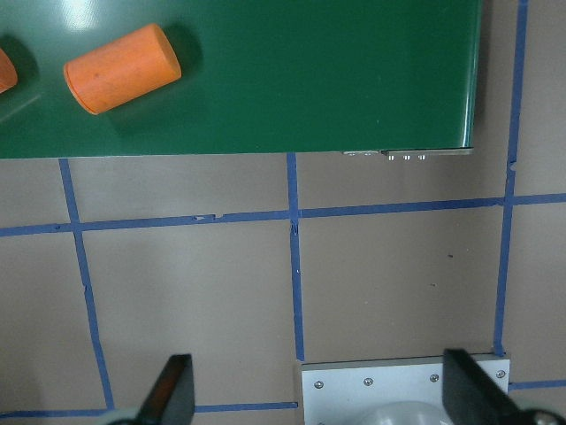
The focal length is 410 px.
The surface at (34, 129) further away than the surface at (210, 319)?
No
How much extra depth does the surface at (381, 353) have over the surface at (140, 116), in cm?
13.8
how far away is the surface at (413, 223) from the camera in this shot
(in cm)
46.1
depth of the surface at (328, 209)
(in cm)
45.7
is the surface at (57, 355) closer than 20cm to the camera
No
